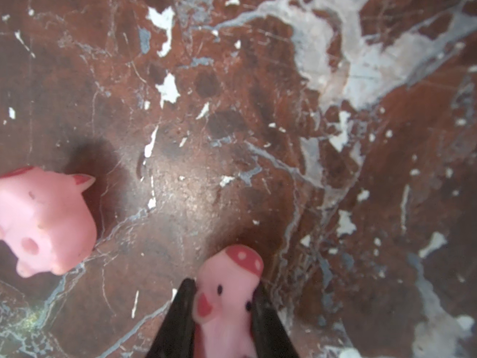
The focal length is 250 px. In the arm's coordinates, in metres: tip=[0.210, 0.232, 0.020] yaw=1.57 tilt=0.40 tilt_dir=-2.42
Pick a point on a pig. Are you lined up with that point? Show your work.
Pig: at (225, 303)
Where the gripper would land: (215, 290)
Error right in the picture ≈ 0.007 m
Error up in the picture ≈ 0.005 m (measured in the arm's xy plane; from this camera angle, the point appears below the landing spot)
Picture right, in the arm's axes = (cos(yaw), sin(yaw)) = (cos(1.57), sin(1.57)) = (0.001, 1.000)
Picture up, in the arm's axes = (-sin(yaw), cos(yaw)) = (-1.000, 0.001)
Move = error right × picture right + error up × picture up = 0.007 × (0.001, 1.000) + 0.005 × (-1.000, 0.001) = (-0.005, 0.007) m
New position = tip + move = (0.210, 0.232) + (-0.005, 0.007) = (0.205, 0.239) m
Length of the move = √((-0.005)² + 0.007²) = 0.009 m
Lined up (within 0.02 m)? 0.009 < 0.02, so yes
